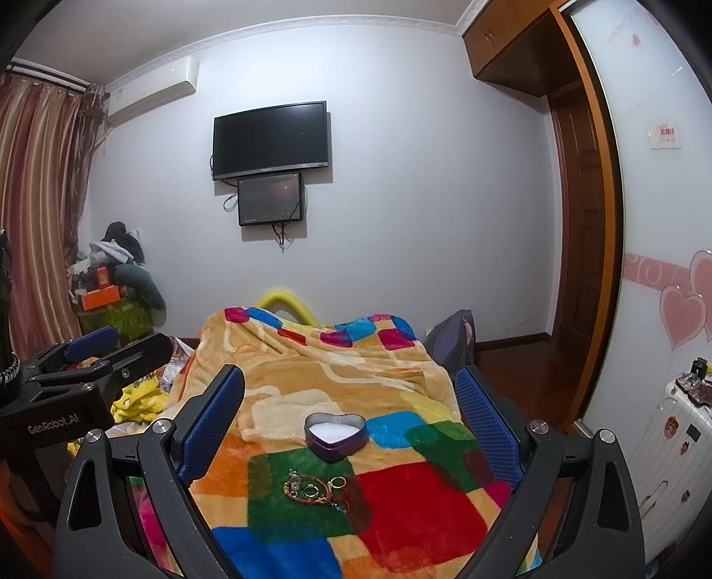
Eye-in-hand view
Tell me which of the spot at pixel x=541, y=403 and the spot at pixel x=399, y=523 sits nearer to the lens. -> The spot at pixel x=399, y=523.
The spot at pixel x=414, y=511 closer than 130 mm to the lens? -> No.
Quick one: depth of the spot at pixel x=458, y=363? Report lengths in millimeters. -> I'd estimate 1464 mm.
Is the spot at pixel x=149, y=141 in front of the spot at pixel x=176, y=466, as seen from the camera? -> No.
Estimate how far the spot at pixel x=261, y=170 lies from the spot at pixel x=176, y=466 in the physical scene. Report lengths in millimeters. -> About 1645 mm, straight-line.
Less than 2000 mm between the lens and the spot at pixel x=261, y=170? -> Yes.
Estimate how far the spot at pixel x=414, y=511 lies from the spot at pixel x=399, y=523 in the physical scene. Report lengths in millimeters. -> roughly 24 mm
